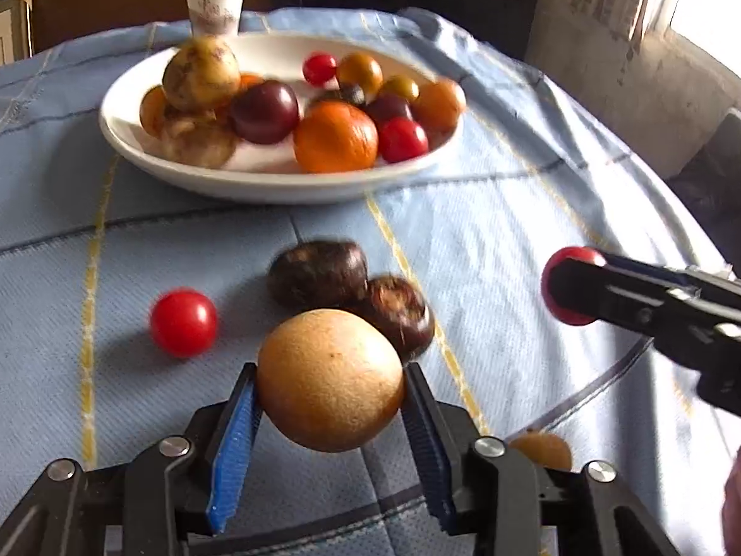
Which is smaller in the real world: the tan round fruit at (330,376) or the red tomato at (183,316)?
Answer:
The red tomato
In terms of the image's left and right, which way does the tan round fruit at (330,376) go to reach the red tomato at (183,316)?
Answer:
Left
In camera terms, the target is the white bowl at (271,54): what left/right, up/down and forward/back move should the tan round fruit at (330,376) make to get there?
Answer:
57 millimeters left, 241 millimeters up, 222 millimeters forward
The white bowl at (271,54) doesn't move, so does the red tomato at (183,316) have to travel farther from the camera or closer to the camera to get to it?
Answer:
Farther
Considering only the image's vertical axis, to reach the white bowl at (271,54), which way does the red tomato at (183,316) need to move?
Answer:
Up
